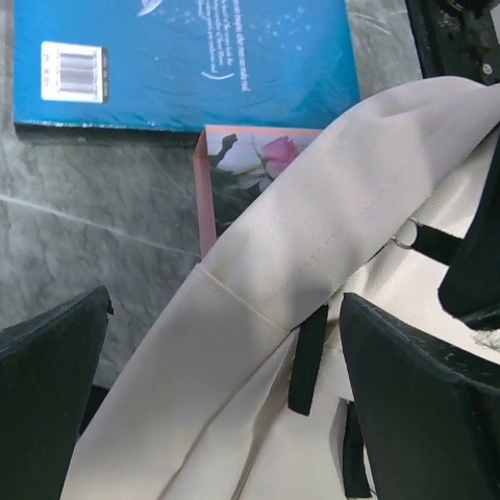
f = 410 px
* **the blue book at (x=142, y=65) ahead of fingertips along the gripper's pointing direction:** 6.1 in
* **the blue book at (x=142, y=65) side relative to gripper (left/right):** left
* **the black strap at (x=310, y=341) left-right offset from the gripper axis:** 1.3 in to the right
* **viewer distance to the black strap at (x=310, y=341):** 6.3 in
* **sideways alignment to the beige fabric at (x=193, y=424):** 0.5 in to the left
